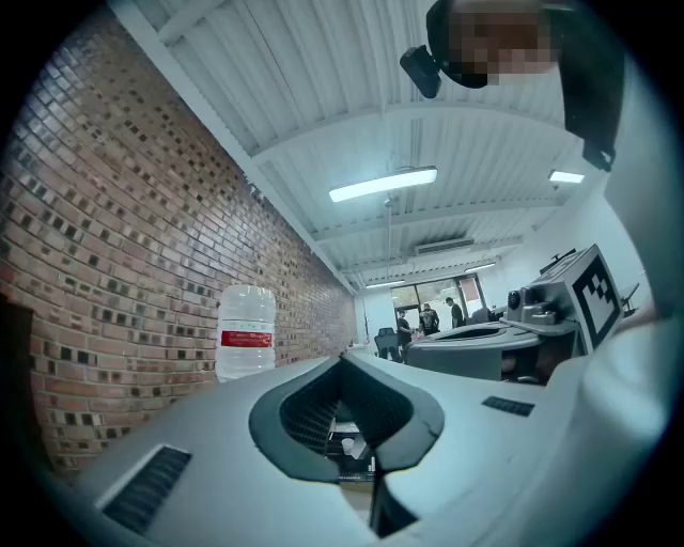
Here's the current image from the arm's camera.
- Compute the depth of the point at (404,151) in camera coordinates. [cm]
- 144.8 cm
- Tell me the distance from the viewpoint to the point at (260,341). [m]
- 0.501 m
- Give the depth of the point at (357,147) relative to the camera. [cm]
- 143.9 cm
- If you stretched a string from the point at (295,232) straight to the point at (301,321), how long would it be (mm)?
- 1092 mm
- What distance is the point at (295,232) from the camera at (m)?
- 1.982 m
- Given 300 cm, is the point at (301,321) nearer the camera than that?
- yep
